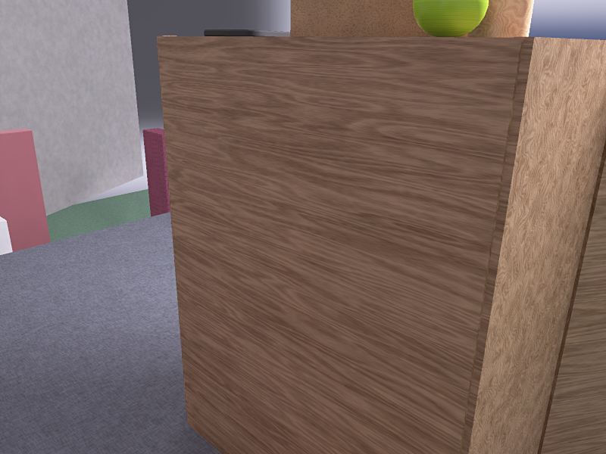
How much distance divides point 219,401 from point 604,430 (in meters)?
0.56

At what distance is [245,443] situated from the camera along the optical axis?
2.548ft

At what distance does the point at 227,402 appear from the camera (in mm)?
785

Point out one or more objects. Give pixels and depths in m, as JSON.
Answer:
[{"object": "phone", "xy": [244, 32], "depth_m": 0.612}]

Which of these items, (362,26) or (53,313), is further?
(53,313)

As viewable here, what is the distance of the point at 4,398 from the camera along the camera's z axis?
3.153 feet

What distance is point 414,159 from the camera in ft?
1.47

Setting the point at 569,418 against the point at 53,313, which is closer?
the point at 569,418

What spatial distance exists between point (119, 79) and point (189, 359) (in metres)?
5.17

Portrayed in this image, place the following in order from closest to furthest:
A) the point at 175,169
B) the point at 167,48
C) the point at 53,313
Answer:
1. the point at 167,48
2. the point at 175,169
3. the point at 53,313

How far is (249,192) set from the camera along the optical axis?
0.62 metres

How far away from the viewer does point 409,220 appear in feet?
1.53

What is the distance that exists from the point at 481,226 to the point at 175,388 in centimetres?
76.8

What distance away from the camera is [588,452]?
0.73 m

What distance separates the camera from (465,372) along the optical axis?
1.522 ft

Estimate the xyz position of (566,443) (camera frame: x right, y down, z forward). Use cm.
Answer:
(36.8, 30.3, 70.9)

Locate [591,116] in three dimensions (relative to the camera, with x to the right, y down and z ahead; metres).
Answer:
(0.286, -0.110, 0.504)

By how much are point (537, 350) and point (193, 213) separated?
0.47 metres
